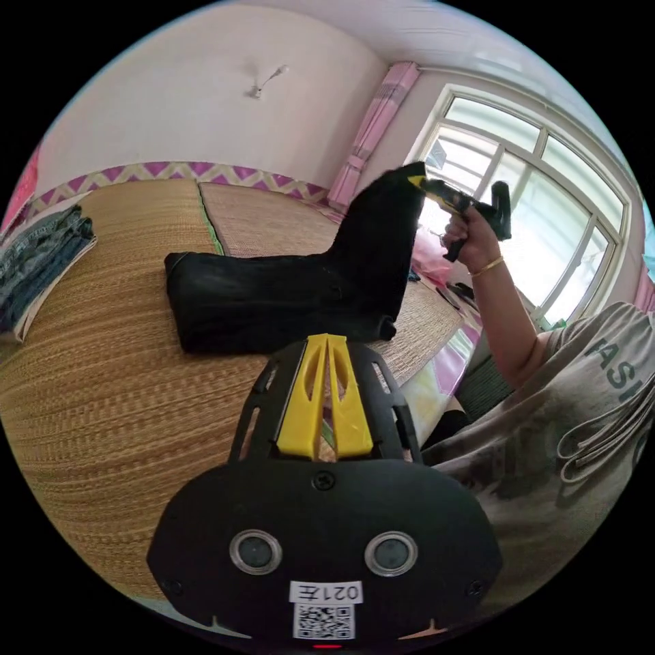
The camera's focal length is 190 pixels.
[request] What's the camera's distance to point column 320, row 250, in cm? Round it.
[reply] 89
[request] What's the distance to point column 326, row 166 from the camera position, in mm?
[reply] 2179
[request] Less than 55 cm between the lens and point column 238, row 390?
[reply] Yep.
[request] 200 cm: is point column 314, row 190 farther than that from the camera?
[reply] Yep.
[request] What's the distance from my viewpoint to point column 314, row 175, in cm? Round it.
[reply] 222
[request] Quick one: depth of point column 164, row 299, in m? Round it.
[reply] 0.31
